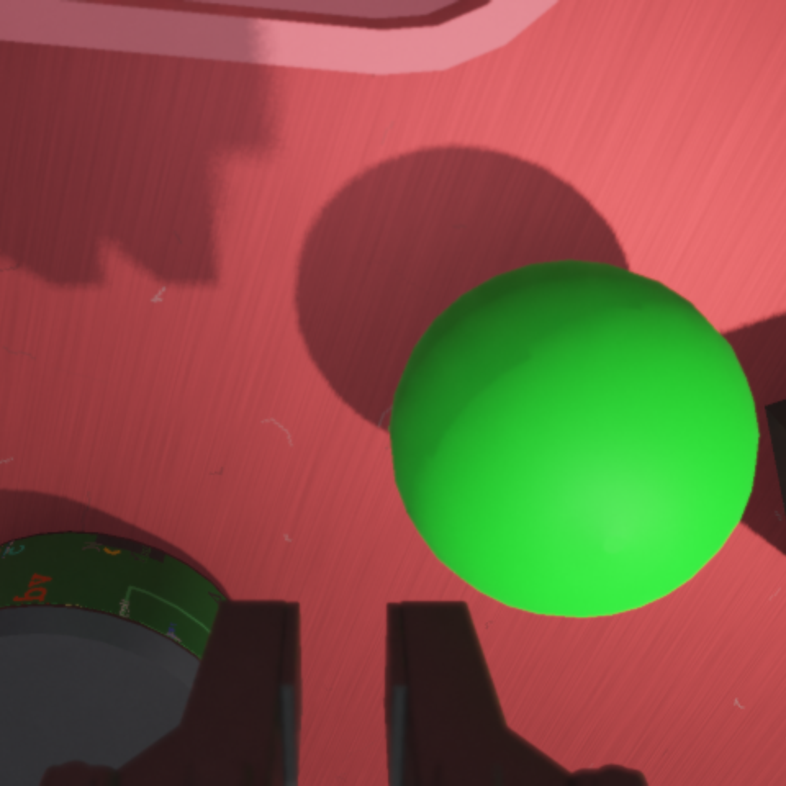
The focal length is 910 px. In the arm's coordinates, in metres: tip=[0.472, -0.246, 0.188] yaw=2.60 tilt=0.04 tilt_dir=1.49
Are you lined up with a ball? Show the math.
Ball: at (573, 439)
Going straight down, the gripper lands at: (336, 372)
Error right in the picture ~ 0.036 m
Error up in the picture ~ 0.019 m (measured in the arm's xy plane; from this camera angle, the point appears below the landing spot)
Picture right, in the arm's axes = (cos(yaw), sin(yaw)) = (cos(2.60), sin(2.60)) = (-0.857, 0.516)
Picture up, in the arm's axes = (-sin(yaw), cos(yaw)) = (-0.516, -0.857)
Move = error right * picture right + error up * picture up = 0.036 * (-0.857, 0.516) + 0.019 * (-0.516, -0.857) = (-0.041, 0.002) m
Goal = tip + move = (0.472, -0.246) + (-0.041, 0.002) = (0.431, -0.244) m
Distance to move = sqrt((-0.041)**2 + 0.002**2) = 0.041 m
Lined up (within 0.02 m)? 0.041 >= 0.02, so no
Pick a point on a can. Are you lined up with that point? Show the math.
Can: at (48, 660)
Going straight down, the gripper lands at: (336, 372)
Error right in the picture ~ -0.064 m
Error up in the picture ~ -0.051 m
Picture right, in the arm's axes = (cos(yaw), sin(yaw)) = (cos(2.60), sin(2.60)) = (-0.857, 0.516)
Picture up, in the arm's axes = (-sin(yaw), cos(yaw)) = (-0.516, -0.857)
Move = error right * picture right + error up * picture up = -0.064 * (-0.857, 0.516) + (-0.051) * (-0.516, -0.857) = (0.081, 0.011) m
Goal = tip + move = (0.472, -0.246) + (0.081, 0.011) = (0.553, -0.235) m
Distance to move = sqrt(0.081**2 + 0.011**2) = 0.082 m
Lined up (within 0.02 m)? 0.082 >= 0.02, so no
